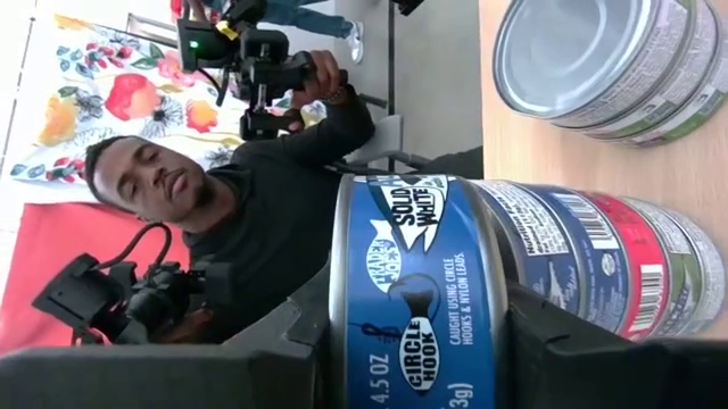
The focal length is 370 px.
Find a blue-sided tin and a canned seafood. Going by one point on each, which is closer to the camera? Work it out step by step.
Blue-sided tin: pixel (418, 307), depth ≈ 7.2 cm
Canned seafood: pixel (655, 108), depth ≈ 18.1 cm
Comparison: 7.2 < 18.1
Answer: blue-sided tin
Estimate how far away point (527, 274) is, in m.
0.119
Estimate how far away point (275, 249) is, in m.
0.670
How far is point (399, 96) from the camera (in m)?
2.087
